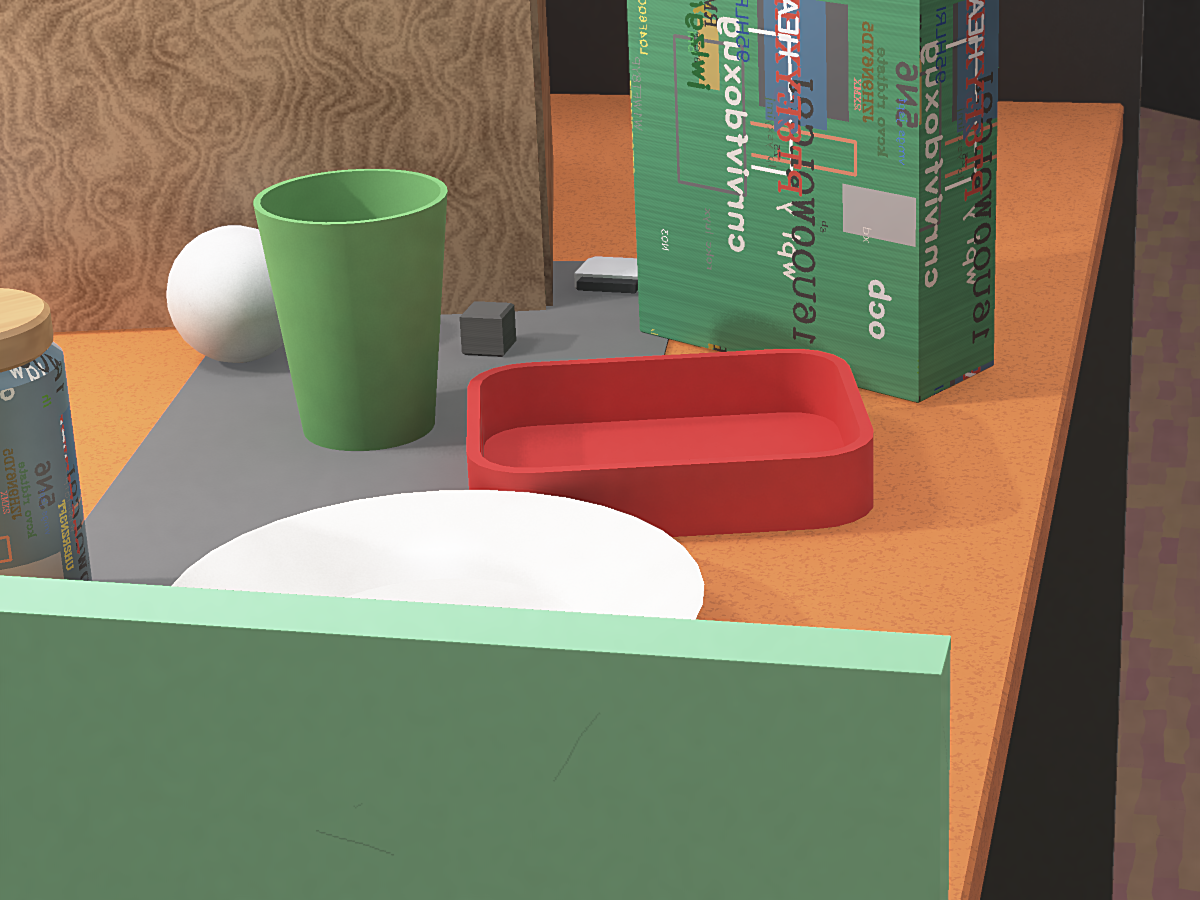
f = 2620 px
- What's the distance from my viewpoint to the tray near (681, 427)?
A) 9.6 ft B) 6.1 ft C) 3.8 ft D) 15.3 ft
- C) 3.8 ft
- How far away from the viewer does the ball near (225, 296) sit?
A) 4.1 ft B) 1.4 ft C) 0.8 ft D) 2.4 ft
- A) 4.1 ft
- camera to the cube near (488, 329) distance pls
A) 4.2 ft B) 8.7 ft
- A) 4.2 ft
